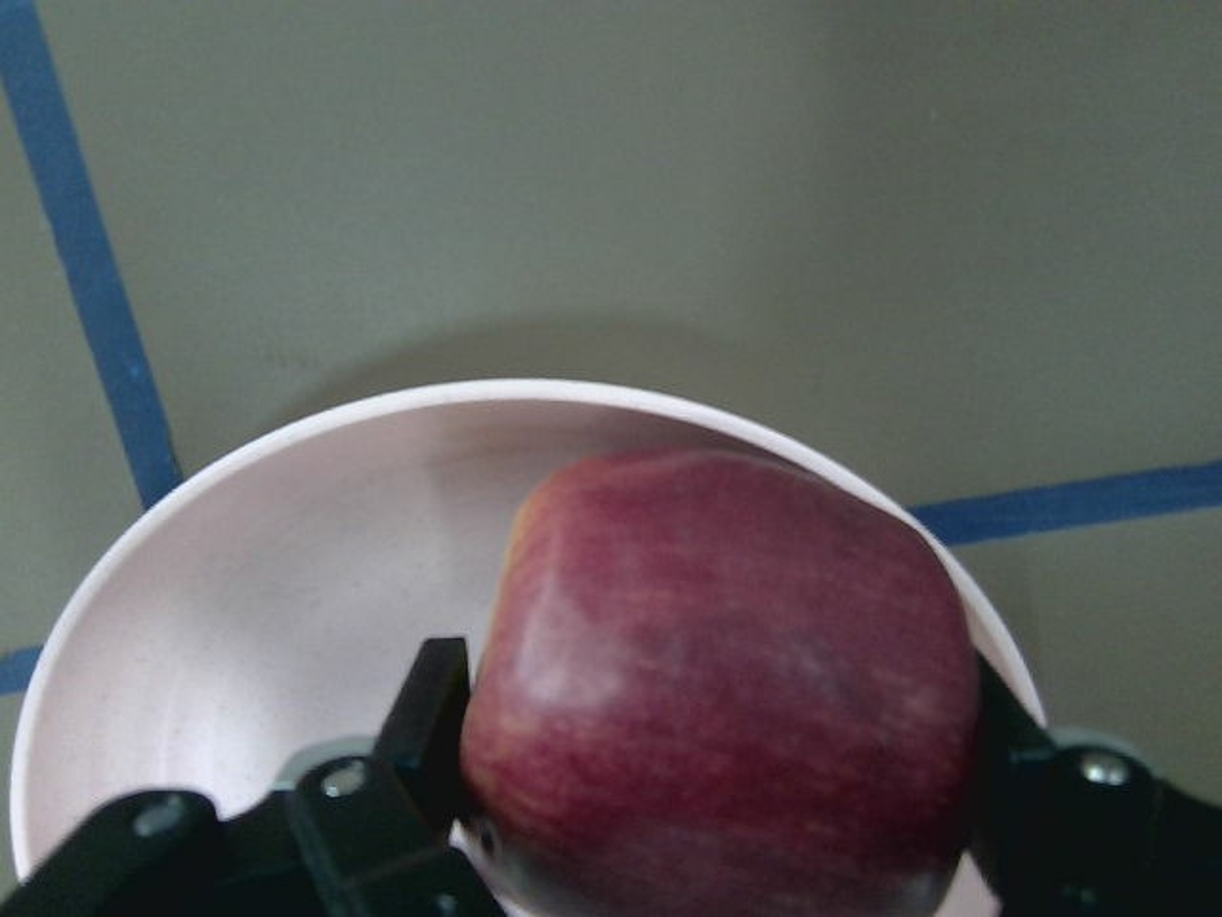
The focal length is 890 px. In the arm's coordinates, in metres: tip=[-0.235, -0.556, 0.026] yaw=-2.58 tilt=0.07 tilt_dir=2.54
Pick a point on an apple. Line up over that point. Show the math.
Apple: at (718, 725)
Where the gripper would land: (690, 671)
Gap right in the image: about 0.000 m
Gap up in the image: about 0.019 m (measured in the arm's xy plane; from this camera angle, the point appears below the landing spot)
Image right, in the arm's axes = (cos(yaw), sin(yaw)) = (cos(-2.58), sin(-2.58)) = (-0.846, -0.533)
Image up, in the arm's axes = (-sin(yaw), cos(yaw)) = (0.533, -0.846)
Move = gap right * image right + gap up * image up = 0.000 * (-0.846, -0.533) + 0.019 * (0.533, -0.846) = (0.010, -0.016) m
Goal = tip + move = (-0.235, -0.556) + (0.010, -0.016) = (-0.225, -0.572) m
Distance to move = sqrt(0.010^2 + (-0.016)^2) = 0.019 m
Lined up before the move (within 0.02 m)? 0.019 < 0.02, so yes
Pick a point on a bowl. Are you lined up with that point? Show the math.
Bowl: at (249, 629)
Where the gripper would land: (690, 671)
Gap right in the image: about -0.085 m
Gap up in the image: about 0.002 m
Image right, in the arm's axes = (cos(yaw), sin(yaw)) = (cos(-2.58), sin(-2.58)) = (-0.846, -0.533)
Image up, in the arm's axes = (-sin(yaw), cos(yaw)) = (0.533, -0.846)
Move = gap right * image right + gap up * image up = -0.085 * (-0.846, -0.533) + 0.002 * (0.533, -0.846) = (0.073, 0.044) m
Goal = tip + move = (-0.235, -0.556) + (0.073, 0.044) = (-0.162, -0.512) m
Distance to move = sqrt(0.073^2 + 0.044^2) = 0.085 m
Lined up (within 0.02 m)? 0.085 >= 0.02, so no
